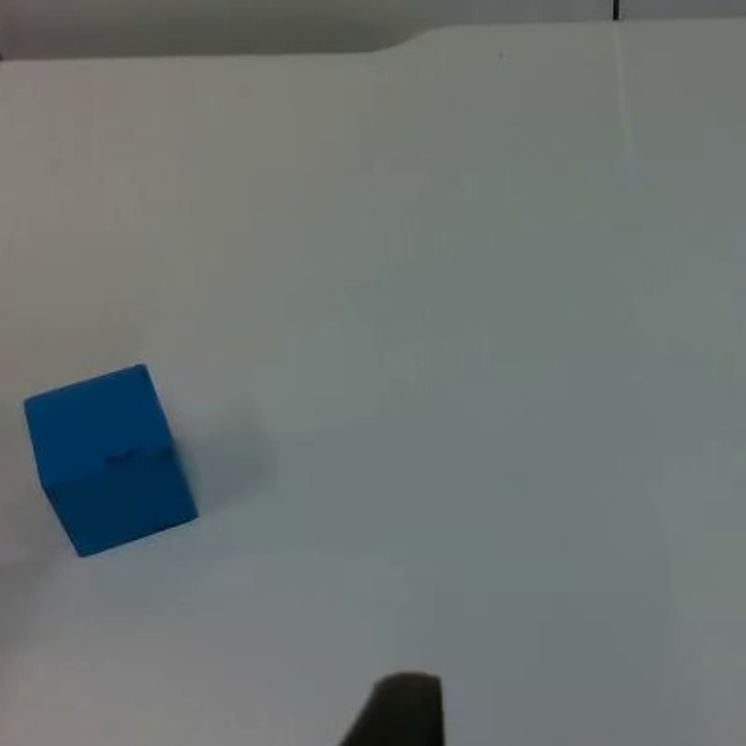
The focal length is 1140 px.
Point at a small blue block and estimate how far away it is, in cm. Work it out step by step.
Pixel: (109, 468)
Edge pixels: (80, 381), (133, 539)
Apparent size = sqrt((133 - 80)^2 + (539 - 381)^2) = 167 px
Physical size: about 6.7 cm
Depth = focal length * physical size / apparent size = 1140 * 6.7 / 167 = 45.7 cm
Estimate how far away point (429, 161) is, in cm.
63.9
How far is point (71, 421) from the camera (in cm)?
44.7
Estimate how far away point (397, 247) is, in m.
0.591
